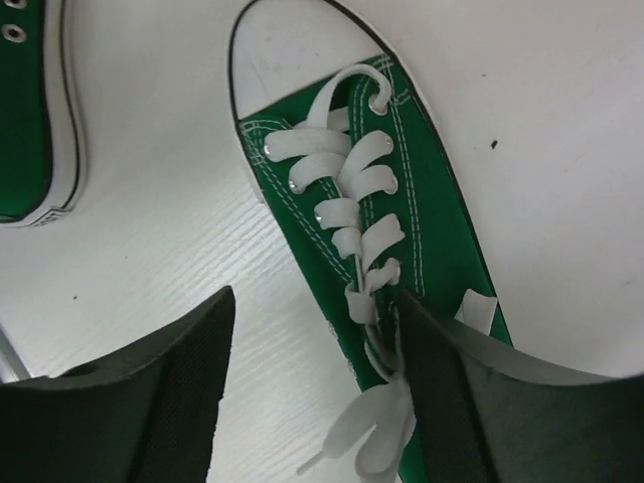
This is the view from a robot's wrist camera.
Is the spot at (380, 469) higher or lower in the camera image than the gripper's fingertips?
Lower.
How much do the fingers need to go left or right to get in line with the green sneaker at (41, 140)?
Left: 5.4 in.
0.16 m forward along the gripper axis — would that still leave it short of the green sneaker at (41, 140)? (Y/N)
N.
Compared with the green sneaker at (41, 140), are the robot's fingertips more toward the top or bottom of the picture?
Bottom.
